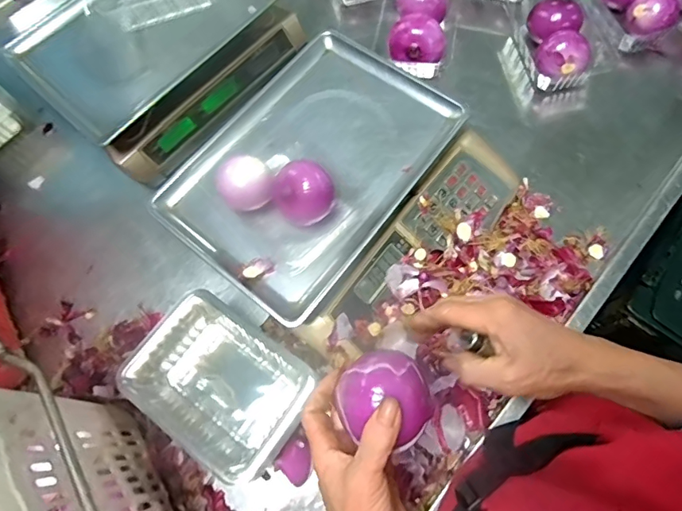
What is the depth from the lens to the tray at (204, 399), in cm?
51.6
